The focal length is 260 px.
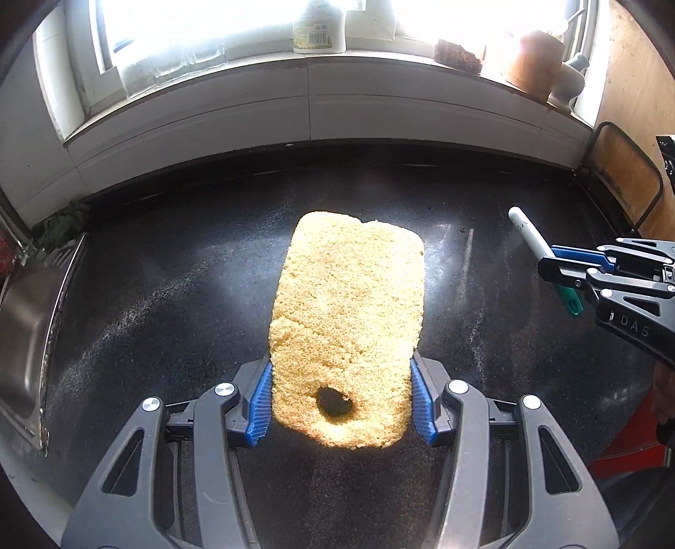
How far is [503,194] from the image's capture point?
37.2 cm

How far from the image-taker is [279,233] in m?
0.302

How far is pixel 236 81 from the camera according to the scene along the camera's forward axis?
0.839ft

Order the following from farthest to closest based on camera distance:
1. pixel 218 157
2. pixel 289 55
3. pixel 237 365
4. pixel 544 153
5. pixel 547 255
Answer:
pixel 544 153 → pixel 218 157 → pixel 289 55 → pixel 237 365 → pixel 547 255

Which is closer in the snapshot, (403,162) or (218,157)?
(218,157)

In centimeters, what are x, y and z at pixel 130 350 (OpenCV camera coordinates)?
(-23.1, 8.6, 20.9)

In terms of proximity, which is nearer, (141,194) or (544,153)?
(141,194)

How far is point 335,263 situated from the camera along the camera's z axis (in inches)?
4.51

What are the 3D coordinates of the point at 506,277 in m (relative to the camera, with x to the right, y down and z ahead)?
(0.209, 0.005, 0.274)

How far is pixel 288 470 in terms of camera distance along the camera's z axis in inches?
6.43

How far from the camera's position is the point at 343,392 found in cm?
8.8

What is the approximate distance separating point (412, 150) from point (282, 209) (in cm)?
23.2

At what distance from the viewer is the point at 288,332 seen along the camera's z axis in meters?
0.098

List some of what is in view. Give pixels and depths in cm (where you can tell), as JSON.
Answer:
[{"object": "yellow sponge", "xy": [349, 320], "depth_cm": 10.1}, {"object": "brown jar", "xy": [533, 63]}, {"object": "black speckled countertop", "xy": [168, 295], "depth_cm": 25.0}]

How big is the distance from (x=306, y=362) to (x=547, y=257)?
0.569 feet

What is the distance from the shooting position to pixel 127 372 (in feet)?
0.637

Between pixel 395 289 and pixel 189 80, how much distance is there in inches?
14.65

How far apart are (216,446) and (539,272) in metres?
0.209
